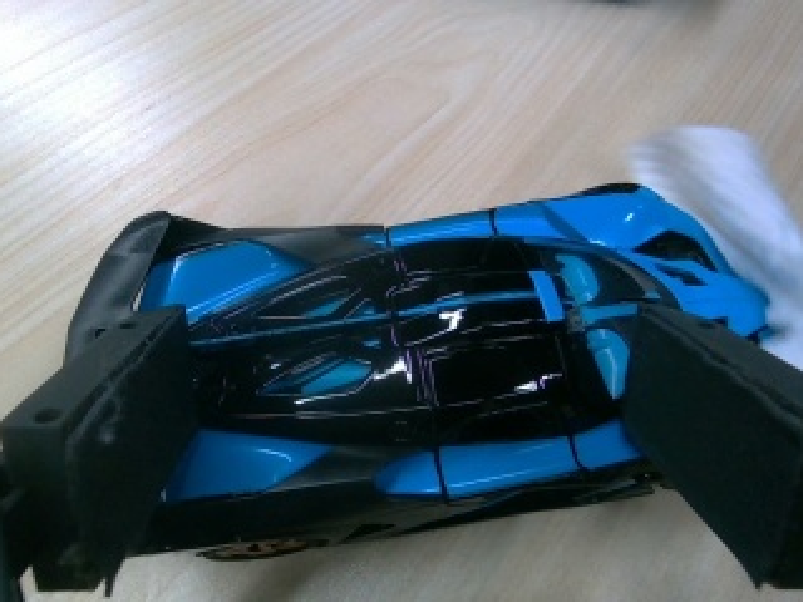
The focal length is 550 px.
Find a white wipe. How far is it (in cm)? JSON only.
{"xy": [698, 164], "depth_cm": 15.5}
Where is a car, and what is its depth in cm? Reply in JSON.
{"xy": [410, 347], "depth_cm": 9.0}
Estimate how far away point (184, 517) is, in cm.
8.4
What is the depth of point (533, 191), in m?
0.162
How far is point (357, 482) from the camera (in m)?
0.094
